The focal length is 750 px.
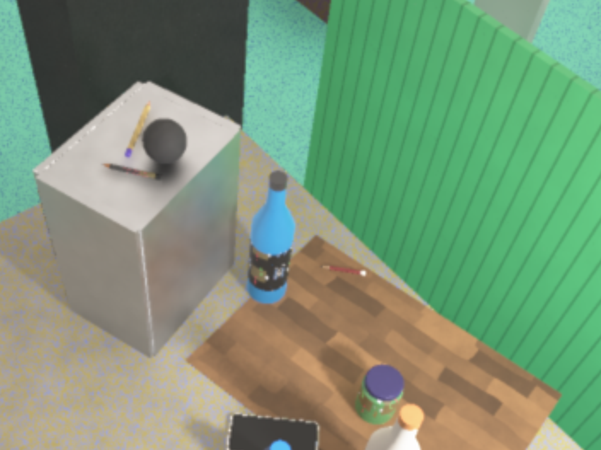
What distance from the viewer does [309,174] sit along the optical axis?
2.154 meters

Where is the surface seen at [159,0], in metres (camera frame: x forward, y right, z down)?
(1.907, -0.352, -0.557)

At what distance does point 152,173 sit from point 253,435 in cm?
46.4

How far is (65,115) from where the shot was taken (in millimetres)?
2110

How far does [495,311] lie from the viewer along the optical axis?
69.87 inches

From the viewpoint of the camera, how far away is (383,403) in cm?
120.3

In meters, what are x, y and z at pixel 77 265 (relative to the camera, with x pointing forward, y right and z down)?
(1.211, -0.366, 0.066)

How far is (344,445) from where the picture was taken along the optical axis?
4.045 feet

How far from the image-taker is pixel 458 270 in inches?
71.57

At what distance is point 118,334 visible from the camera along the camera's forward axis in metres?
1.311

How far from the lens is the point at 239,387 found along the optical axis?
1284 mm
